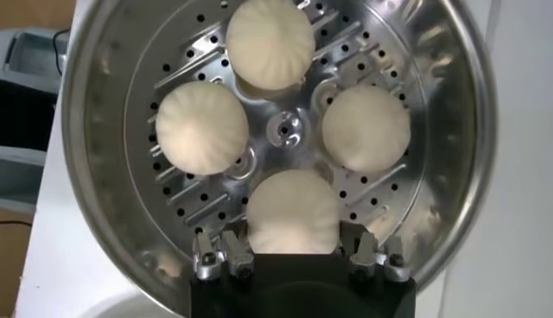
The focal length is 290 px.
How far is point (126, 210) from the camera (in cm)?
22.4
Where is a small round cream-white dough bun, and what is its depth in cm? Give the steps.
Position in the image: (202, 130)
Opposite edges: (155, 128), (248, 128)
Apparent span = 248 - 155 = 93 px
Real span ≈ 7.3 cm
Depth = focal length × real span / apparent span = 290 × 7.3 / 93 = 22.8 cm
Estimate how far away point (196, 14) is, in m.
0.26
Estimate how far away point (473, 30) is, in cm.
21.4
